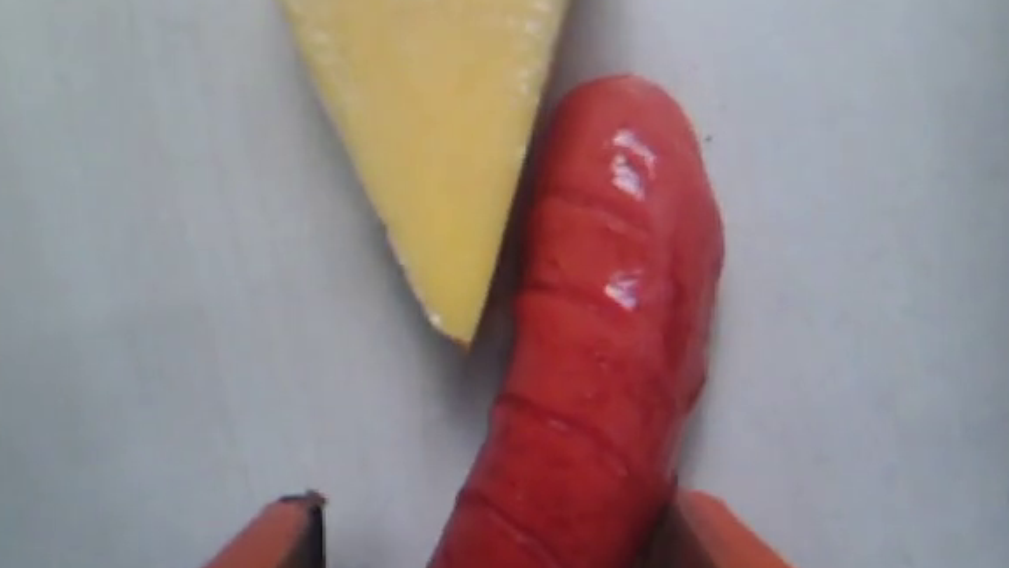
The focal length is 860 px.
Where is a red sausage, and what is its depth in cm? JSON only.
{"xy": [584, 414], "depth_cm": 10.9}
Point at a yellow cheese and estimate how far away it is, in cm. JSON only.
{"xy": [431, 85], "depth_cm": 10.1}
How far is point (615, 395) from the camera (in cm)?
10.9
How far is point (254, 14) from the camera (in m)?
0.136
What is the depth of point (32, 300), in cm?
14.3
